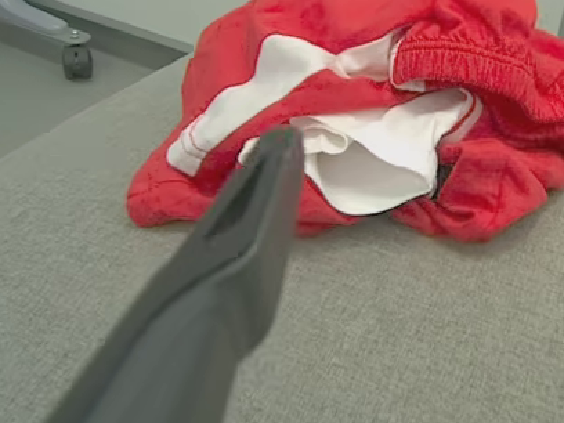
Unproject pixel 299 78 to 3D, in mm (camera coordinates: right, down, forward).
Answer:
(7, -58, 294)

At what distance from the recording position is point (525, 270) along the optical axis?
11.19 inches

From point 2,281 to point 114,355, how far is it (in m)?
0.26

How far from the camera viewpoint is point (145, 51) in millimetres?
1126

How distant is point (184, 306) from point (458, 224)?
0.23m

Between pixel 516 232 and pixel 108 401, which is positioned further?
pixel 516 232

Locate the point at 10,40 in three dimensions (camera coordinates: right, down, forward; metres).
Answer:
(-0.482, -0.310, 1.285)

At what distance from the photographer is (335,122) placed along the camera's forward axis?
0.944 ft

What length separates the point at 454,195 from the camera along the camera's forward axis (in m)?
0.29

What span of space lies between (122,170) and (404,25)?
0.17 metres

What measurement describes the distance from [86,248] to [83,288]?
2.4 centimetres

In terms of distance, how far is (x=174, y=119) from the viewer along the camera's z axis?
0.40 m

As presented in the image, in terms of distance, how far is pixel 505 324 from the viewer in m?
0.27

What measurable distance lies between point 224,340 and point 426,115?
0.23 metres

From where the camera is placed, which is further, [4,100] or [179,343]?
[4,100]

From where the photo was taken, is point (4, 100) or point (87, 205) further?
point (4, 100)

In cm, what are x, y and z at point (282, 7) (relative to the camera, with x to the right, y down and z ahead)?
(0.0, -10.1, 33.1)

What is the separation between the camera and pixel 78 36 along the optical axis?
1130 mm

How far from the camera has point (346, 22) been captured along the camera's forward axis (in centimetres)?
30.7

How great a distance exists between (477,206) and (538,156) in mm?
45

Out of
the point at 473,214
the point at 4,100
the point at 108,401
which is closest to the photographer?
the point at 108,401

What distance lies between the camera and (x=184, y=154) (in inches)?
12.45

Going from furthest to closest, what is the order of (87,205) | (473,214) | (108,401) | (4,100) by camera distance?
(4,100)
(87,205)
(473,214)
(108,401)
